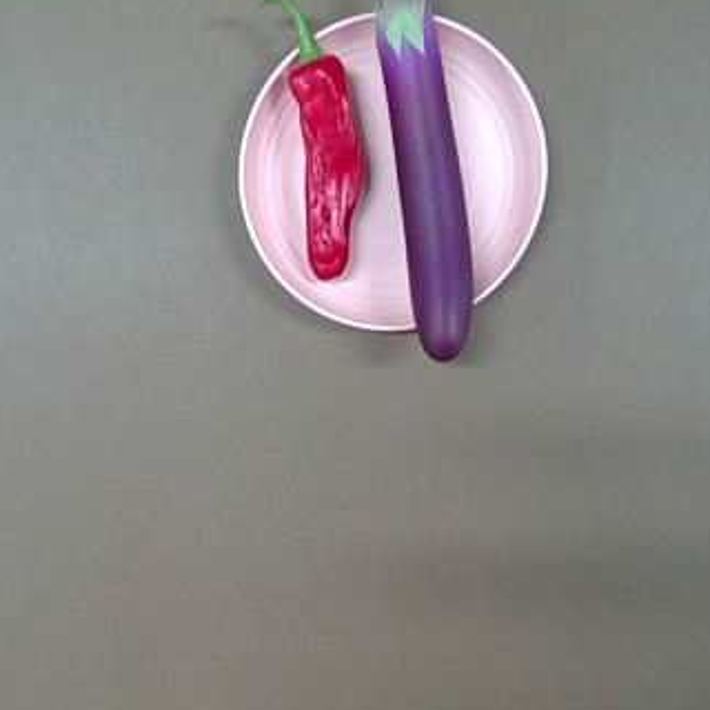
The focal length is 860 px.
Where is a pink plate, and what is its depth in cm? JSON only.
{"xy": [491, 103], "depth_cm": 55.7}
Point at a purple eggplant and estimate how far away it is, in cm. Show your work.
Location: (407, 41)
Opposite edges: (396, 155), (456, 147)
Size in the image = sqrt((456 - 396)^2 + (155 - 147)^2) = 61 px
Real size: about 3.6 cm
Distance = focal length * real size / size in the image = 860 * 3.6 / 61 = 50.8 cm
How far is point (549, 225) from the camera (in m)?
0.581
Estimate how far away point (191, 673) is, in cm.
64.9
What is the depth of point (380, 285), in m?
0.586
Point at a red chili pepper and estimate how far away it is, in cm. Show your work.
Location: (318, 80)
Opposite edges: (299, 8), (347, 265)
Size in the image = sqrt((347 - 299)^2 + (265 - 8)^2) = 261 px
Real size: about 15.9 cm
Distance = focal length * real size / size in the image = 860 * 15.9 / 261 = 52.4 cm
